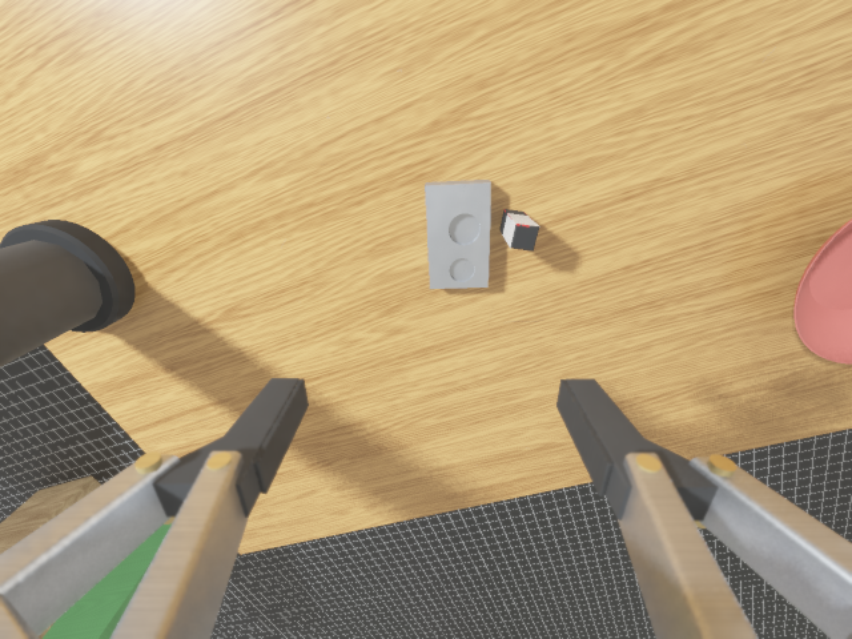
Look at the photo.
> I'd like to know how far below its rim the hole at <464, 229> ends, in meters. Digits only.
0.005
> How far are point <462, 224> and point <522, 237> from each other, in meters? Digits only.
0.052
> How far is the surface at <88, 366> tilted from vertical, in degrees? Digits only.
90
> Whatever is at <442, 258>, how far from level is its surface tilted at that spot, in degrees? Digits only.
1
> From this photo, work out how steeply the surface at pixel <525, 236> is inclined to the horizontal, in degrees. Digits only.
0
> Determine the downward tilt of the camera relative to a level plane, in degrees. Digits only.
63
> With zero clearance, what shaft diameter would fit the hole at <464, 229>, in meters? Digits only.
0.022
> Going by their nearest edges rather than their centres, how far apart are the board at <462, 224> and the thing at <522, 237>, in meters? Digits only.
0.009
